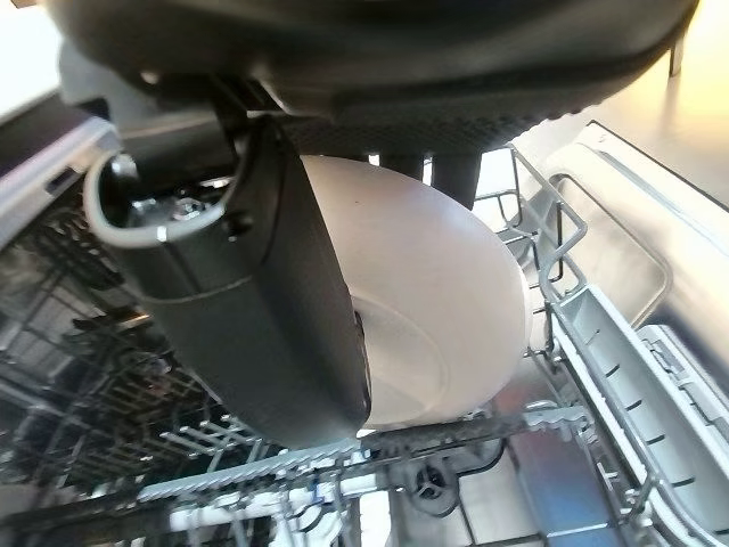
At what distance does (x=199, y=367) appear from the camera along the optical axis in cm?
6.6

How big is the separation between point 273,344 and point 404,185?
63mm

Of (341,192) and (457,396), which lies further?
(457,396)

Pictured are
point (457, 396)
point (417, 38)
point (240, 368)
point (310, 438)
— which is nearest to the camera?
point (417, 38)

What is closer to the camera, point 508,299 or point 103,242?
point 103,242

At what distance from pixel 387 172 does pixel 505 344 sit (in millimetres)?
80

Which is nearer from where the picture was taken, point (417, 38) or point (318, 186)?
point (417, 38)

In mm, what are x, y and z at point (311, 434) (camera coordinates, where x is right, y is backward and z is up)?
(-14, -91, -40)

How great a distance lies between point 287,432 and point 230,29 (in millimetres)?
83

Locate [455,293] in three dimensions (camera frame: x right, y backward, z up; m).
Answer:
(0.031, -0.116, -0.003)

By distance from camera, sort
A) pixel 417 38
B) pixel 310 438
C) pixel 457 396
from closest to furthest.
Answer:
pixel 417 38
pixel 310 438
pixel 457 396

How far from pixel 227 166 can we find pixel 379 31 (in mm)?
27

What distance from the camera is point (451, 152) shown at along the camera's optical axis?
8.2 cm

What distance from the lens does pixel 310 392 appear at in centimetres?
7.5

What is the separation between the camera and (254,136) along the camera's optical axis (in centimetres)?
5.2

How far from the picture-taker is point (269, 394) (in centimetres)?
7.2

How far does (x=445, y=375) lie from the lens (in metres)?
0.139

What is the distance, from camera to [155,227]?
0.154 feet

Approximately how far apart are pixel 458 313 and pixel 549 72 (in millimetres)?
82

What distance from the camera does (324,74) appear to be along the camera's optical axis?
0.160ft

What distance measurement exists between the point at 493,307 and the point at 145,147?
0.356ft

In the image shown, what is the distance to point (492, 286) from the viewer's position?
0.384 feet

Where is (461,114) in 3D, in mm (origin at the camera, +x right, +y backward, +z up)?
(16, -56, 27)
